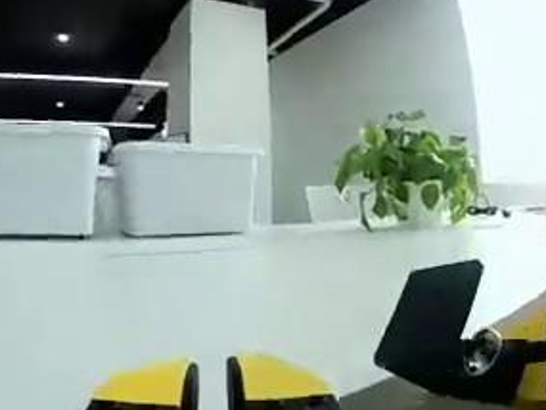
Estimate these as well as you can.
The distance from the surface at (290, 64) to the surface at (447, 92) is 226 centimetres.
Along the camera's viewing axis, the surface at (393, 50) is 309 centimetres out.
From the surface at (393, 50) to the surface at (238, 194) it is 258 centimetres.
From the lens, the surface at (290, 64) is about 447 centimetres away.
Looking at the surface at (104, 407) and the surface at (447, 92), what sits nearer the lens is the surface at (104, 407).
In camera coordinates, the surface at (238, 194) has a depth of 111 centimetres.
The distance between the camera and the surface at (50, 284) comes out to 40 centimetres.
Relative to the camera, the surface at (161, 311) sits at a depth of 33 centimetres.
